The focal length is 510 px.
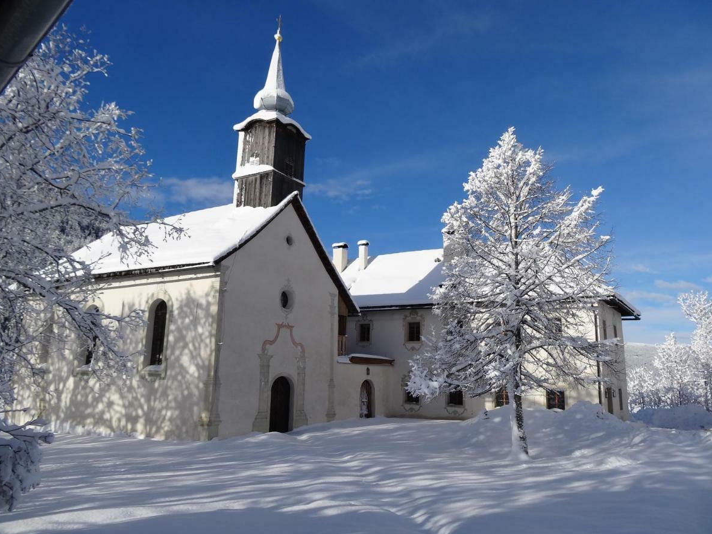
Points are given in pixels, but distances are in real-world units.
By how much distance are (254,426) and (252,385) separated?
1.38m

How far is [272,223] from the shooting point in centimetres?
1923

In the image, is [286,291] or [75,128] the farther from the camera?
[286,291]

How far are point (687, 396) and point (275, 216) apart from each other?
44.9 metres

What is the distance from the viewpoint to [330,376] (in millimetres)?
21411

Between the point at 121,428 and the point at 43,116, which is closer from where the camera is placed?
the point at 43,116

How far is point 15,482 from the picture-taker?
565 cm

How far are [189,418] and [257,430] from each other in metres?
2.46

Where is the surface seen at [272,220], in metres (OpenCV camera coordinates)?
(-3.16, -1.76, 19.11)

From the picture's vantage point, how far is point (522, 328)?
14.9m

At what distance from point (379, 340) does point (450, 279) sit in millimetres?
13407

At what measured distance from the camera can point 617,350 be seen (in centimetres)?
1741

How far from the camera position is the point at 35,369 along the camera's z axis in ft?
25.2

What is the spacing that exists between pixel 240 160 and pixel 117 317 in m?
15.8

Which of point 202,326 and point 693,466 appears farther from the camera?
point 202,326

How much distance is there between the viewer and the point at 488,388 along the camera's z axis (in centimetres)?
1435

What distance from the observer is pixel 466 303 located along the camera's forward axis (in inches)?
581

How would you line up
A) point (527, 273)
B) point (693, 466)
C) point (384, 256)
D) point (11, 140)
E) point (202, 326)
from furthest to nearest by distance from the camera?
point (384, 256), point (202, 326), point (527, 273), point (693, 466), point (11, 140)

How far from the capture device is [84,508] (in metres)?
7.90

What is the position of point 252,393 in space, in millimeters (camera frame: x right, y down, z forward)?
(-3584, 4387, 17503)

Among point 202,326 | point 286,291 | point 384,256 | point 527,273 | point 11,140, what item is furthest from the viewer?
point 384,256

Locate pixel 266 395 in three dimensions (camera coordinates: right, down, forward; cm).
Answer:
(-320, 458, 1802)

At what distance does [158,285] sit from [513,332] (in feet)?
40.1
